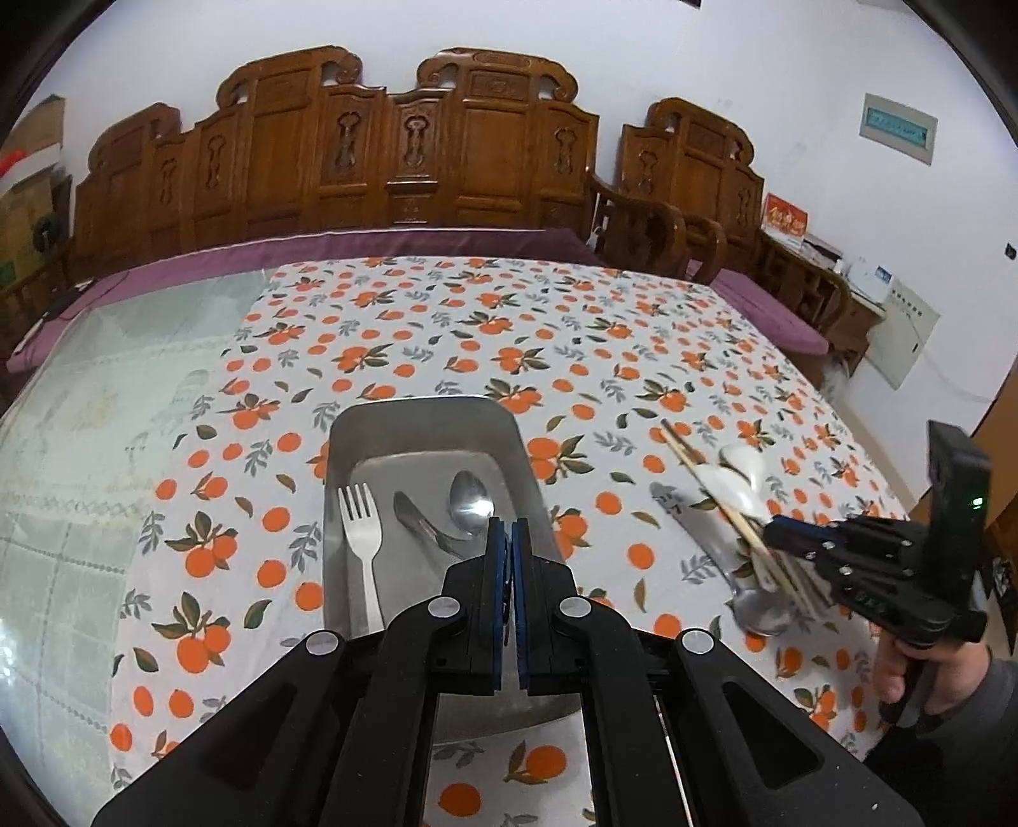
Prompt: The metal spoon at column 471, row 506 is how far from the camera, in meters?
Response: 0.248 m

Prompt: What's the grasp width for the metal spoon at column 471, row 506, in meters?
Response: 0.028 m

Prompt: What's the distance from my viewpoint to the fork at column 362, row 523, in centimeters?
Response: 23.3 cm

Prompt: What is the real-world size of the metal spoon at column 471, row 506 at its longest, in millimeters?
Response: 41 mm

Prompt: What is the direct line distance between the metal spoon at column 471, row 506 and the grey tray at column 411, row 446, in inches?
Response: 2.9 in

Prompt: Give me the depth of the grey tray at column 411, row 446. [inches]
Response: 11.3 in

